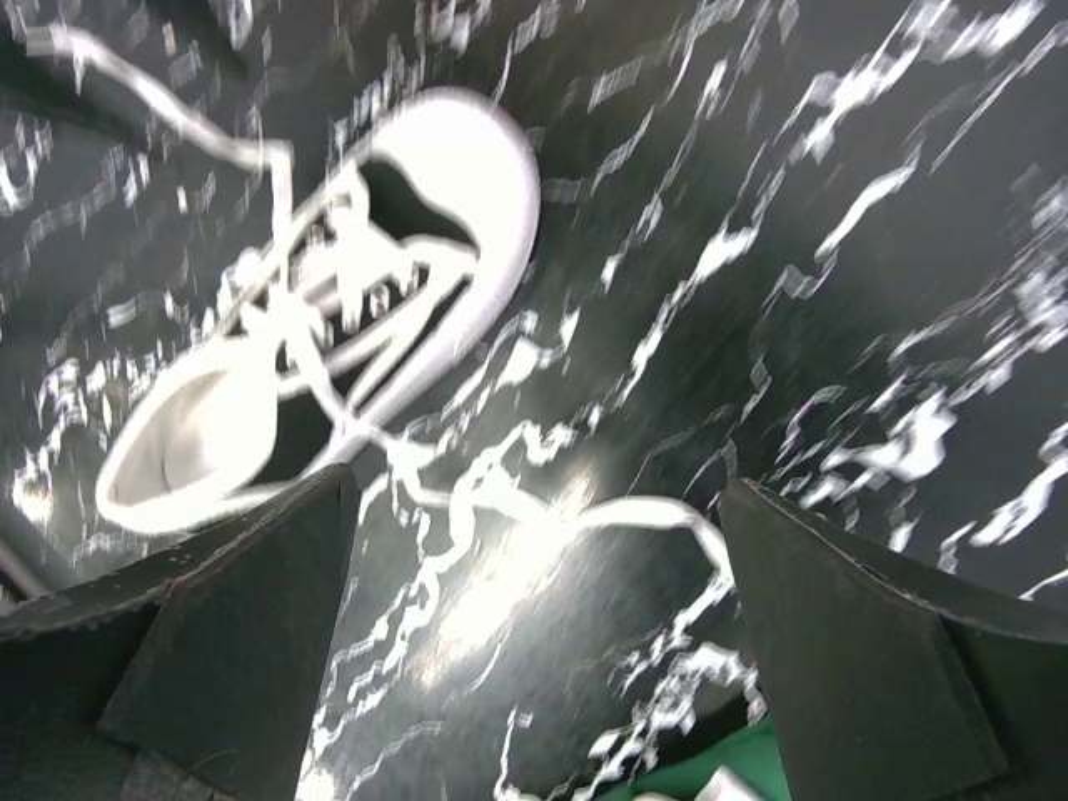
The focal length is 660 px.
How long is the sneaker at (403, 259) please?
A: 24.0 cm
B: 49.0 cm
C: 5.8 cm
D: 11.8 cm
A: 24.0 cm
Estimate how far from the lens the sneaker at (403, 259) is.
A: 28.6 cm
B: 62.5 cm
A: 28.6 cm
